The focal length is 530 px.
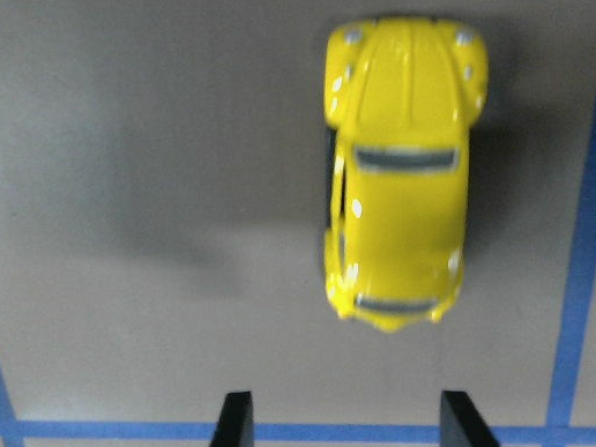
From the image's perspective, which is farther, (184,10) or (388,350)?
(388,350)

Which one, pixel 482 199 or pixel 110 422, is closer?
pixel 482 199

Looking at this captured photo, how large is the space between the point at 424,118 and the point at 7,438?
0.234 meters

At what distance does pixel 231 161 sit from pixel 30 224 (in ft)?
0.271

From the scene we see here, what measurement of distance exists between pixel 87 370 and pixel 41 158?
0.305 feet

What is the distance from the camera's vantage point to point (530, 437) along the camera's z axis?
228 mm

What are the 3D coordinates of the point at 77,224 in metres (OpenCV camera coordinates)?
(-0.083, 0.000, 0.205)

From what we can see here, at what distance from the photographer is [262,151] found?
0.189 m

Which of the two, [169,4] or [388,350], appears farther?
[388,350]

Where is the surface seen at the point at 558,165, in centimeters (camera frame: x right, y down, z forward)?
(9.0, -2.0, 18.2)

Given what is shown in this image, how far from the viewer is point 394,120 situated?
15.1 cm

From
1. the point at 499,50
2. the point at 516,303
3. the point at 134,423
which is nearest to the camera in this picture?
the point at 499,50

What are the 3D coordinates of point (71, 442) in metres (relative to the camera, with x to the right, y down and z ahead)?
(-0.104, 0.100, 0.247)

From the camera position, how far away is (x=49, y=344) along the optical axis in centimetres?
22.7

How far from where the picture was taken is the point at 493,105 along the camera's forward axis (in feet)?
0.578

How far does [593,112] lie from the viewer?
0.175 meters

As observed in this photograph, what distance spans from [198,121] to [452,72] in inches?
3.42

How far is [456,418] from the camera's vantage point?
0.139 meters

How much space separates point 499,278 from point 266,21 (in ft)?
0.411

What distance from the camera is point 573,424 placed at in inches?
8.81

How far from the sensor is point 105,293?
0.216m

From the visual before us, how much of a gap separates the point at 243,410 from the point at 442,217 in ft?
0.255

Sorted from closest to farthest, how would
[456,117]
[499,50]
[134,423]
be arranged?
1. [456,117]
2. [499,50]
3. [134,423]
